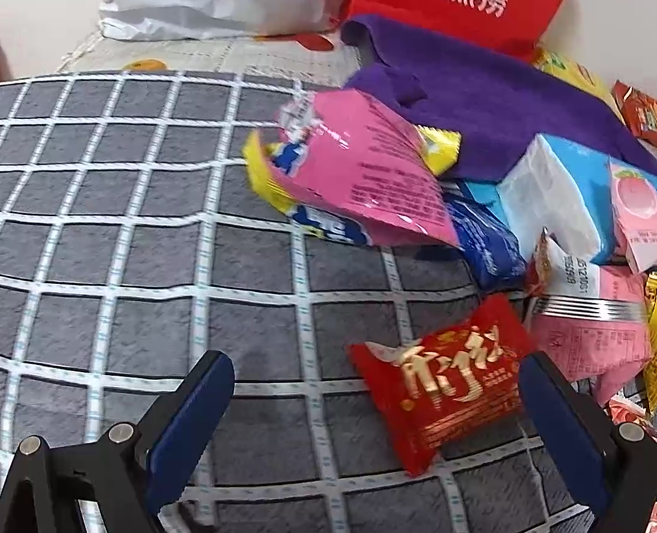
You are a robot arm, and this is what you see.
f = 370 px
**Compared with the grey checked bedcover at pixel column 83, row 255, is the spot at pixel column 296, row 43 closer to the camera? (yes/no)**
No.

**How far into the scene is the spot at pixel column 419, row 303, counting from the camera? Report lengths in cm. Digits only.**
16.3

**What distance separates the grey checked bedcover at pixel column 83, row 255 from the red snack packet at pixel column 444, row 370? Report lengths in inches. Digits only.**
6.3

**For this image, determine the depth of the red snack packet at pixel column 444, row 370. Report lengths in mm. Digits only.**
122

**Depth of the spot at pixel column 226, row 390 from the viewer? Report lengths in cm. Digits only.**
10.4

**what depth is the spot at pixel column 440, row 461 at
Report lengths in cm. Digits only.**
12.0

